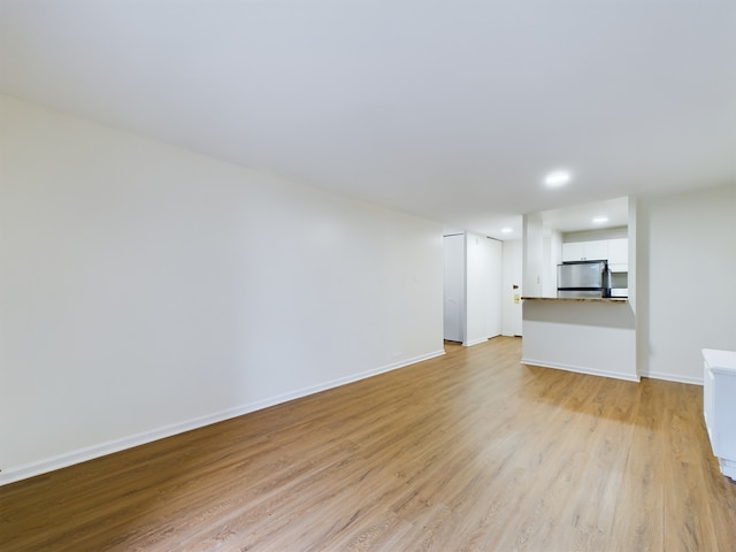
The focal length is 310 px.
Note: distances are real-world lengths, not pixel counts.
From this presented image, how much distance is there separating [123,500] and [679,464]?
12.0 ft

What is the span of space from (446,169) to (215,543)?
3.31m

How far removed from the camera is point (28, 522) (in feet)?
5.42

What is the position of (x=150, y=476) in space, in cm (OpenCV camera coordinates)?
(-145, 133, 206)

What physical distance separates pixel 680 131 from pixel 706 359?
69.4 inches

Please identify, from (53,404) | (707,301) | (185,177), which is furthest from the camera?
(707,301)

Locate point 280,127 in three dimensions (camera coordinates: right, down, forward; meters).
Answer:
(-0.67, -1.14, 2.37)

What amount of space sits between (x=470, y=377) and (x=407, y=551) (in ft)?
10.0

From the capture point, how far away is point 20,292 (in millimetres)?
2021

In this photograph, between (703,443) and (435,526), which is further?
(703,443)

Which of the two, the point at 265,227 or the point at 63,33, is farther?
the point at 265,227

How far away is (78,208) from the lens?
224 cm

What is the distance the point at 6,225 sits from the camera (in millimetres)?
1989

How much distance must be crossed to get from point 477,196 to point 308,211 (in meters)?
2.21

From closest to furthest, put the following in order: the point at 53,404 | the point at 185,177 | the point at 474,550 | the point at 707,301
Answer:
the point at 474,550 < the point at 53,404 < the point at 185,177 < the point at 707,301

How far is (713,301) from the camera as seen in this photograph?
3885 millimetres

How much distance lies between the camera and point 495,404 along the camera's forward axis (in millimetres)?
3314

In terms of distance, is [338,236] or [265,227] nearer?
[265,227]

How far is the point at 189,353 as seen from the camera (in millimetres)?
2742

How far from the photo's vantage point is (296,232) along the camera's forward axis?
355 centimetres

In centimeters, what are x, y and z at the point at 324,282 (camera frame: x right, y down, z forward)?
(-53, 8, 383)

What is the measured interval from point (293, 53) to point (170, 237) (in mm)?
1858

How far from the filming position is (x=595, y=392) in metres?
3.67
